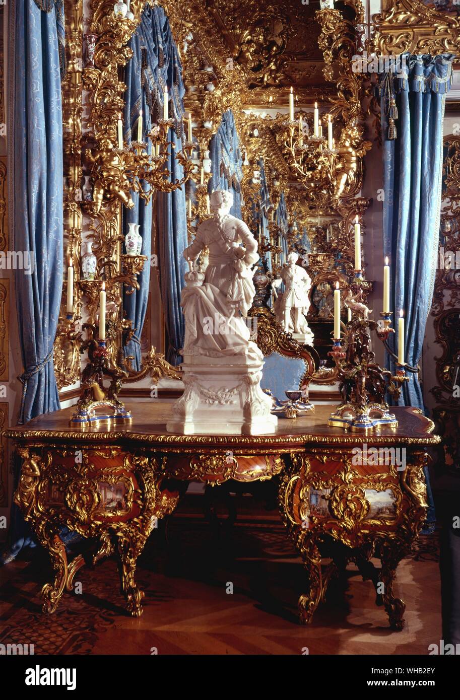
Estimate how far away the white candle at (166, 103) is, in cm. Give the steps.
Opposite edges: (166, 86), (165, 121)
Actual span ≈ 25.8 cm
Span in pixels = sqrt((166 - 165)^2 + (121 - 86)^2) = 35 px
Focal length ≈ 650 px
Distance from the camera = focal length * actual span / span in pixels = 650 * 25.8 / 35 = 479.1 cm
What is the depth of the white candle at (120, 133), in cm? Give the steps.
Opposite edges: (119, 113), (119, 149)
Actual span ≈ 28.5 cm
Span in pixels = 149 - 113 = 36 px
Distance from the camera = focal length * actual span / span in pixels = 650 * 28.5 / 36 = 514.6 cm
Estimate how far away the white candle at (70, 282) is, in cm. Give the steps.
Opposite edges: (70, 257), (69, 314)
Actual span ≈ 32.3 cm
Span in pixels = sqrt((70 - 69)^2 + (314 - 257)^2) = 57 px
Distance from the camera = focal length * actual span / span in pixels = 650 * 32.3 / 57 = 368.3 cm
